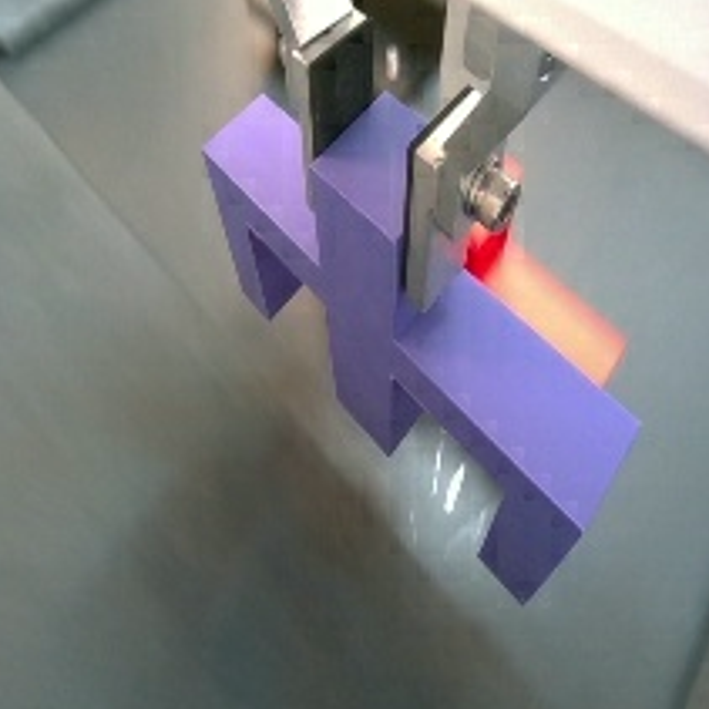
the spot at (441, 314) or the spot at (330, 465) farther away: spot at (330, 465)
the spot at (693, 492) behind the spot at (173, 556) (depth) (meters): 0.087
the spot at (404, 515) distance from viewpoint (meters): 0.272
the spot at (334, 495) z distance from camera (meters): 0.273
